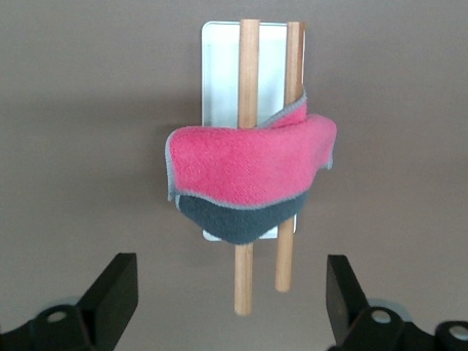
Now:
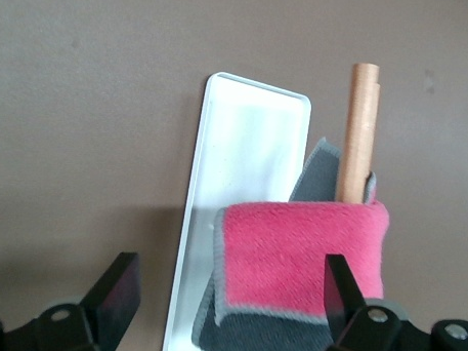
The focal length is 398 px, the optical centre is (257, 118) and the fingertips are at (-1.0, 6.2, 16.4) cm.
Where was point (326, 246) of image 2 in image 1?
[219, 158]
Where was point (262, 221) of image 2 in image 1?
[186, 140]
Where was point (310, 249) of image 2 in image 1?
[213, 159]
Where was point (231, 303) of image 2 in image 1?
[179, 189]
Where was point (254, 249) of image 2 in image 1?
[185, 158]
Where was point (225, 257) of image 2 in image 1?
[171, 162]
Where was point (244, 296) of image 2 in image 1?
[183, 185]
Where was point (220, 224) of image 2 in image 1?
[167, 142]
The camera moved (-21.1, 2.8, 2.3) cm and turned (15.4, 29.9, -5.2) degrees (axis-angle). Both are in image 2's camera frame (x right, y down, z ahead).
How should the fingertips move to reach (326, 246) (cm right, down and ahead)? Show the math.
Match in image 1: (219, 158)
Lens distortion: small
Without the rotation = (219, 158) rotated by (-15.4, -29.9, 5.2) degrees = (-51, 282)
Disparity in x = -51 - 326 = -377 px
Pixels from centre = -51 - 257 = -308 px
Depth = (focal length * move right - pixels from centre * move ahead) / disparity = (398 * (-21.1) - (-308) * 2.3) / (-377) = (-8397.8 - (-708.4)) / (-377) = -7689.4 / (-377) = 20.4 cm
Right of the camera = (x - centre x) * depth / focal length = (326 - 257) * 20.4 / 398 = 3.5 cm
Down from the camera = (y - centre y) * depth / focal length = (246 - 118) * 20.4 / 398 = 6.6 cm
Offset = (right, down, depth) - fingertips = (3.5, 6.6, 20.4) - (-1.0, 6.2, 16.4) = (4.5, 0.4, 4.0) cm
Between the fingers? no
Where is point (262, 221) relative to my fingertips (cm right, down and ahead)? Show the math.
Match in image 1: (186, 140)
Lens distortion: small
Without the rotation = (186, 140) rotated by (-15.4, -29.9, 5.2) degrees = (-101, 257)
Disparity in x = -101 - 262 = -363 px
Pixels from centre = -101 - 257 = -358 px
Depth = (focal length * move right - pixels from centre * move ahead) / disparity = (398 * (-21.1) - (-358) * 2.3) / (-363) = (-8397.8 - (-823.4)) / (-363) = -7574.4 / (-363) = 20.9 cm
Right of the camera = (x - centre x) * depth / focal length = (262 - 257) * 20.9 / 398 = 0.3 cm
Down from the camera = (y - centre y) * depth / focal length = (221 - 118) * 20.9 / 398 = 5.4 cm
Offset = (right, down, depth) - fingertips = (0.3, 5.4, 20.9) - (-1.0, 6.2, 16.4) = (1.3, -0.8, 4.5) cm
Between the fingers? no
